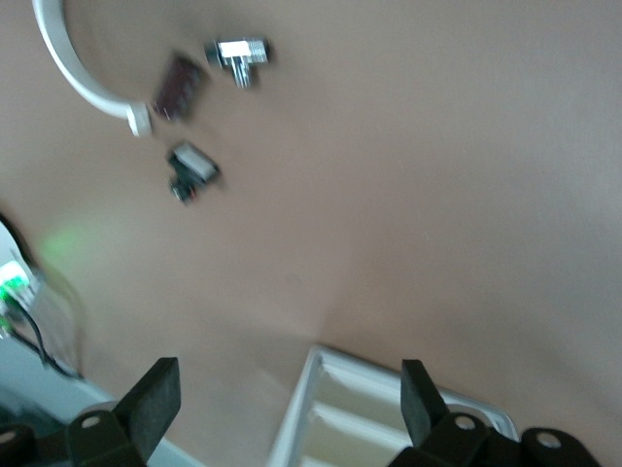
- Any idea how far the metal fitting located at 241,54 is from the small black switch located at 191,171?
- 13.1 cm
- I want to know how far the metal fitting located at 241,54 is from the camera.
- 34.4 cm
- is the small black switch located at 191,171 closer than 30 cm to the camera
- Nope
